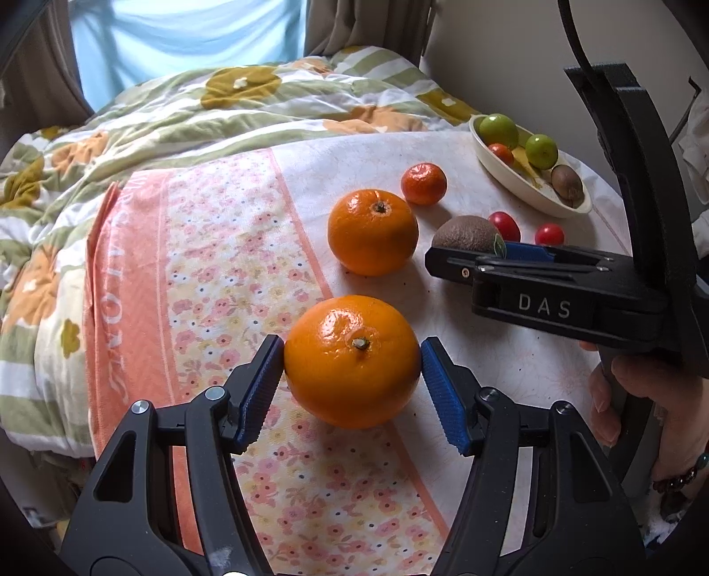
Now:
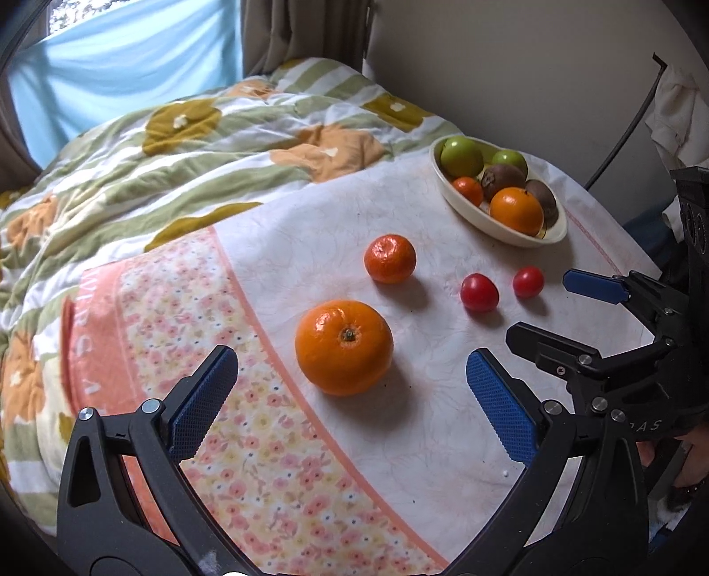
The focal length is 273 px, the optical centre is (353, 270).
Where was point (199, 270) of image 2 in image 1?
[251, 171]
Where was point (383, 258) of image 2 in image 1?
[418, 177]
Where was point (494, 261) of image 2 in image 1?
[519, 218]
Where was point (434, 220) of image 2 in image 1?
[467, 174]
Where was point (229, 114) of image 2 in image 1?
[288, 82]
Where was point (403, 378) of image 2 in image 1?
[423, 281]
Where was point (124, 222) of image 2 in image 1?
[174, 160]
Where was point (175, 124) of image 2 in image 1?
[235, 85]
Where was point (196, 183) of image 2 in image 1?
[250, 135]
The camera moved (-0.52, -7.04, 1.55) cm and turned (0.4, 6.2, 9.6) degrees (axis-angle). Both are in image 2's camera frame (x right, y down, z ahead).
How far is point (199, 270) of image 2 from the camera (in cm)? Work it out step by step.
Same point in image 1: (251, 171)
Lens distortion: too large to triangulate
Estimated depth ≈ 19.7 cm
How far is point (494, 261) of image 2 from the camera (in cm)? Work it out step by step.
Same point in image 1: (519, 218)
Lens distortion: too large to triangulate
Estimated depth ≈ 24.7 cm
